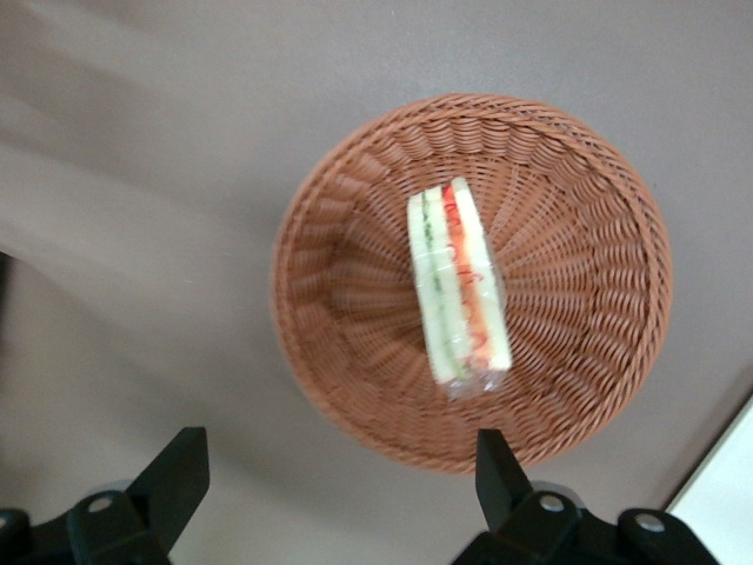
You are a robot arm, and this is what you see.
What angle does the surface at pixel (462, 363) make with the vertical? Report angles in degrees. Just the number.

61

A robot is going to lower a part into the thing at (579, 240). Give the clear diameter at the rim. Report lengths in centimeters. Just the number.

27.3

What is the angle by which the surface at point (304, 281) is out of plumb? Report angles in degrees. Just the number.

31

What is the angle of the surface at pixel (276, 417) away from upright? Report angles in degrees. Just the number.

90

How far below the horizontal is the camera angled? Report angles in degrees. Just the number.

75

